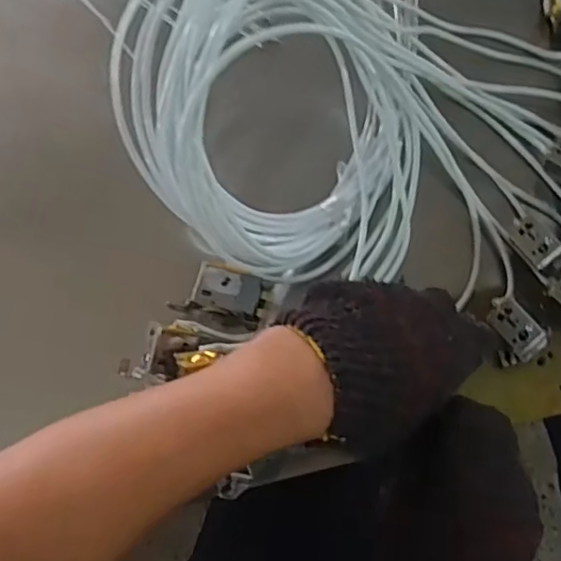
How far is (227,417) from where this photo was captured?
30.2cm

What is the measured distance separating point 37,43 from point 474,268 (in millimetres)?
462

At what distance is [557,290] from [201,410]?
0.23 meters

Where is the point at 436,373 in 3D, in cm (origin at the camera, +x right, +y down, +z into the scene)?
(8.7, 5.1, 33.1)

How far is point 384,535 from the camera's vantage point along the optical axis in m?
0.37

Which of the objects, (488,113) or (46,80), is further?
(46,80)

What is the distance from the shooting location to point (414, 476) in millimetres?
354

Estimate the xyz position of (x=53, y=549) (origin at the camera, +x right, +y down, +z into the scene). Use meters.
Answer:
(-0.103, 0.126, 0.309)

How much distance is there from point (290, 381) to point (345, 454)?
0.436ft

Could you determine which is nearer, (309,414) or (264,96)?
(309,414)

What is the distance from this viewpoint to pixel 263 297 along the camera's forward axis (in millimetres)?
449

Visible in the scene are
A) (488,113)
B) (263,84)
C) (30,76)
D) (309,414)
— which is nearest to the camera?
(309,414)

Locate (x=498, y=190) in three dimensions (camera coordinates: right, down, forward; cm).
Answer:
(16.7, -6.9, 45.2)

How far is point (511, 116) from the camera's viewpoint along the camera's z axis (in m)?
0.44

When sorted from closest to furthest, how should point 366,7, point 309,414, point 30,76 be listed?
point 309,414
point 366,7
point 30,76

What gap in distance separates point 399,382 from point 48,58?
0.50 metres

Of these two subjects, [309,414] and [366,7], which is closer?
[309,414]

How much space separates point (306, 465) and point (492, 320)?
15.9 centimetres

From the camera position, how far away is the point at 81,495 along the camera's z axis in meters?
0.30

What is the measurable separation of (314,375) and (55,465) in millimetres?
122

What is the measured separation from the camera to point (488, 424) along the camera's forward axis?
1.119ft

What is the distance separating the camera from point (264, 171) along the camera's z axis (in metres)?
0.58

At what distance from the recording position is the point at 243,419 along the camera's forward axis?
0.989 feet
